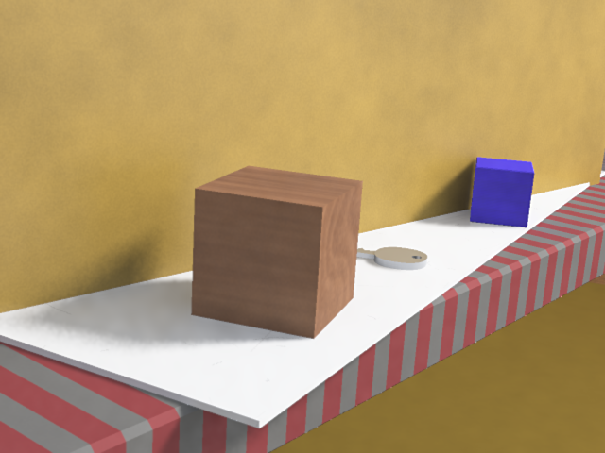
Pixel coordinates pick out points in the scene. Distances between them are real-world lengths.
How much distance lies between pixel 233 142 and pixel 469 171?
0.505 feet

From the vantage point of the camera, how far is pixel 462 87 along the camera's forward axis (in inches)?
16.49

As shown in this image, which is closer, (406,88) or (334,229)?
(334,229)

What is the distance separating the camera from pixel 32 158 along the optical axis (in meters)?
0.273

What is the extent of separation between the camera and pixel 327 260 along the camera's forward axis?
274mm

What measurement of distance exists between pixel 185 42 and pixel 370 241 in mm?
124

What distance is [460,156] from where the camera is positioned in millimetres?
431

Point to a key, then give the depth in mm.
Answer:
[396, 258], 349 mm

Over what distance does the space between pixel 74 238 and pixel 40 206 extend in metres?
0.017

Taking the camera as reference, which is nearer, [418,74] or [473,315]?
[473,315]

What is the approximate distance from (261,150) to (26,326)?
0.113m

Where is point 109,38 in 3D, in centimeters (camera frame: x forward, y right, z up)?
(28.2, -6.1, 5.9)

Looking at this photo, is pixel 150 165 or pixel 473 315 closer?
pixel 150 165

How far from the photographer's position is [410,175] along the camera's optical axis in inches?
16.00

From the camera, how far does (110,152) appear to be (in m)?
0.292

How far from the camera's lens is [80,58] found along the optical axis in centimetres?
27.7

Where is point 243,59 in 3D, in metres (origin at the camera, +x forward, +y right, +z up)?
(0.322, -0.021, 0.060)

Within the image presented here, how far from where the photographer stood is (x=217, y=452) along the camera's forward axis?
0.797 feet
